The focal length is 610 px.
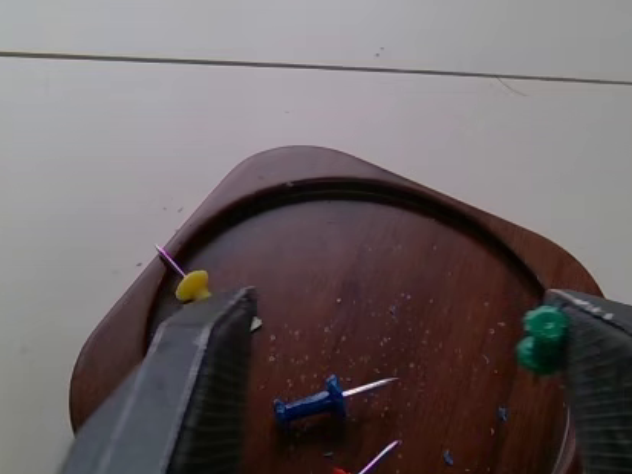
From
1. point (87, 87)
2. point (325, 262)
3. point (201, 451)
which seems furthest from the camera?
point (87, 87)

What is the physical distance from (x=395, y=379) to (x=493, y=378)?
0.072ft

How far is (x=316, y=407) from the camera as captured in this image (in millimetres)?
122

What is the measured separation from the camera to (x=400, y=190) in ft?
0.509

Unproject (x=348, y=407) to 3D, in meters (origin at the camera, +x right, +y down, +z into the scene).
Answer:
(0.007, 0.036, 0.124)

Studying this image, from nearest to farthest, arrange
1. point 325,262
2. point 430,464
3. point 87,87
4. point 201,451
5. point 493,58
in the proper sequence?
point 201,451 < point 430,464 < point 325,262 < point 87,87 < point 493,58

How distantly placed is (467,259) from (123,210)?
0.288ft

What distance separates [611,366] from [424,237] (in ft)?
0.245

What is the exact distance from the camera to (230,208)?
14.6cm

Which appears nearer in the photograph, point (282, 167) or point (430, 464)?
point (430, 464)

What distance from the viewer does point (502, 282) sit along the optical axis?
0.146 metres

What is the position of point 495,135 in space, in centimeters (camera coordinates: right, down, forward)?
(5.6, -3.2, 19.1)

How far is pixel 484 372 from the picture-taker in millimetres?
132

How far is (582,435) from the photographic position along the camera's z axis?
0.090 meters

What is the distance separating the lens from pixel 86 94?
17.7 centimetres

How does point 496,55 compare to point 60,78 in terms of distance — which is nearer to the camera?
point 60,78

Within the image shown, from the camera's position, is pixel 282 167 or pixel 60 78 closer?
pixel 282 167

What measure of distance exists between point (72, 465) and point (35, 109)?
13.7 centimetres

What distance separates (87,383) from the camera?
115 millimetres

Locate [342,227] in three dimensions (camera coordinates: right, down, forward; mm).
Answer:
(6, -2, 150)

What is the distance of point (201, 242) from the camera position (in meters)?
0.141

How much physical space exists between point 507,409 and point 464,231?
46mm

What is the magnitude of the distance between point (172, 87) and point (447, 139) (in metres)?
0.085
